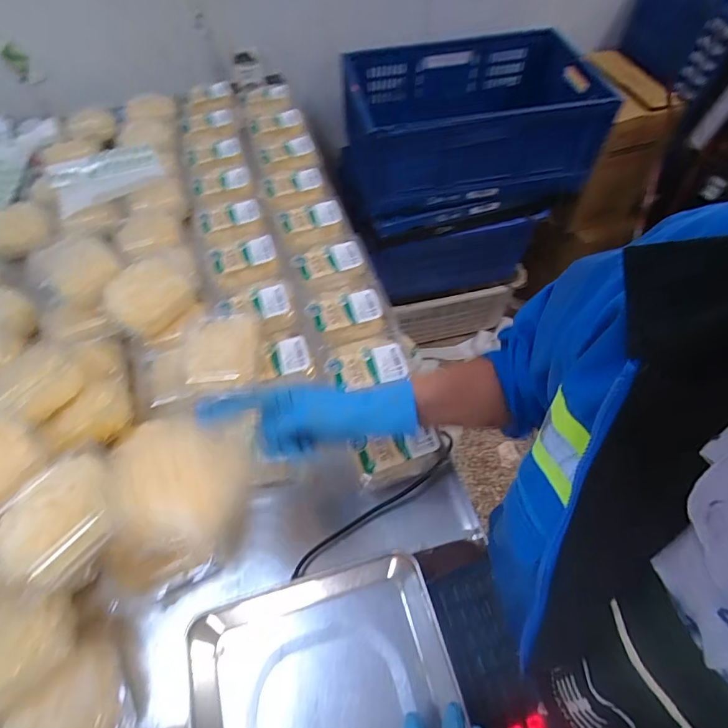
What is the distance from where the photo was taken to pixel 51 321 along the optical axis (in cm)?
70.8

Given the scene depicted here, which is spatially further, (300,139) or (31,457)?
(300,139)

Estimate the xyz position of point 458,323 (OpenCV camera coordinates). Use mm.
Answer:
(336, -144, 1578)

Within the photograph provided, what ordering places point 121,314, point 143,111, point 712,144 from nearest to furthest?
point 121,314 < point 143,111 < point 712,144

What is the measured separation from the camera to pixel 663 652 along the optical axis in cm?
24.4

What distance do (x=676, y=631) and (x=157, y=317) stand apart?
0.695 m

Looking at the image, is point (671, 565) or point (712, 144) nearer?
point (671, 565)

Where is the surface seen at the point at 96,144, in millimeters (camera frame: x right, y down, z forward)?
(-612, -501, 1018)

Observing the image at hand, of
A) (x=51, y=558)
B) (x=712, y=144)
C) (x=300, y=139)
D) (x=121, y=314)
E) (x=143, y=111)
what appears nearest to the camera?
(x=51, y=558)

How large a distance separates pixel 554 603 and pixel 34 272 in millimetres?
851

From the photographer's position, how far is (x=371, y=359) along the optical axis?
2.123ft

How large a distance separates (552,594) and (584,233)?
4.424 feet

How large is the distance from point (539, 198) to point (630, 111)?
29.3 centimetres

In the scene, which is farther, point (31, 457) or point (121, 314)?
point (121, 314)

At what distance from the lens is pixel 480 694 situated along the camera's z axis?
1.443ft

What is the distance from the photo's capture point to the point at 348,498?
2.195 ft

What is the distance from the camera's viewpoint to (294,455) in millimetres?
434

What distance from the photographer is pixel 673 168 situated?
1299 millimetres

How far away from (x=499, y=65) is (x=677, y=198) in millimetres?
675

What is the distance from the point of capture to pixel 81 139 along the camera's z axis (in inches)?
39.50

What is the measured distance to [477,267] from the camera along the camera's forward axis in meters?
1.348

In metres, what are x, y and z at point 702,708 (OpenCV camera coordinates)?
(0.173, 0.176, 0.228)

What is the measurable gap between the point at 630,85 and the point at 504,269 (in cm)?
56.3
